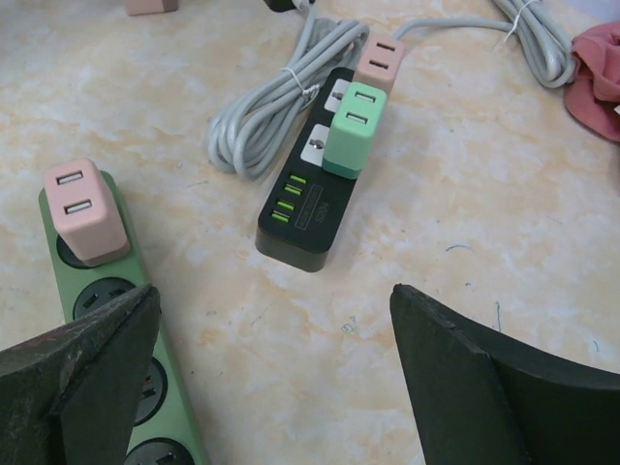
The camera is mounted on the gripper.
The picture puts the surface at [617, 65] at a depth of 0.350 m.
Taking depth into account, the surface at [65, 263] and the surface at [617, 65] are 0.434 m apart.
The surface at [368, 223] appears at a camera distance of 0.303 m.
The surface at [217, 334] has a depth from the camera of 0.253 m.
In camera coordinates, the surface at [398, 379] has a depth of 0.256 m.
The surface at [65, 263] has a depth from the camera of 0.230 m.
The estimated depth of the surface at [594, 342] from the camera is 0.285 m.
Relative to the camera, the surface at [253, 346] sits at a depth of 0.253 m.
